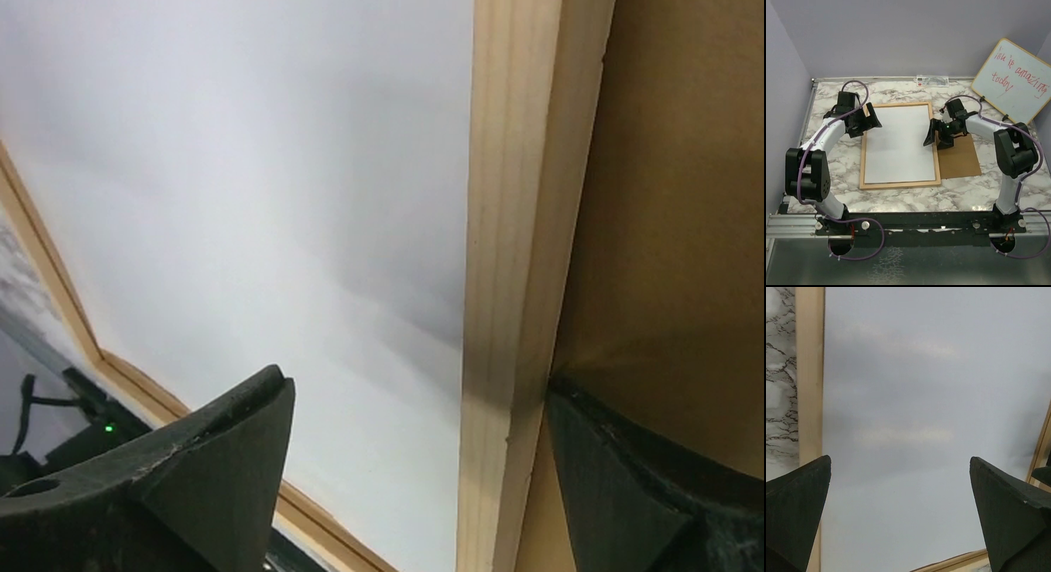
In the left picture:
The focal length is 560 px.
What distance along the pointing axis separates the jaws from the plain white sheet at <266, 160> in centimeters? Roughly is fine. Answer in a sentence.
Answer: Moving straight along its axis, the tool tip reaches the level of the plain white sheet at <266, 160> after 6 centimetres.
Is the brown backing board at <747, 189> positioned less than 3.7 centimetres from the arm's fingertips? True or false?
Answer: False.
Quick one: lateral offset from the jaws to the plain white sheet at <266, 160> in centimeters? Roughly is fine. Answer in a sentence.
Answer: The side offset from the fingertips to the plain white sheet at <266, 160> works out to 5 centimetres left.
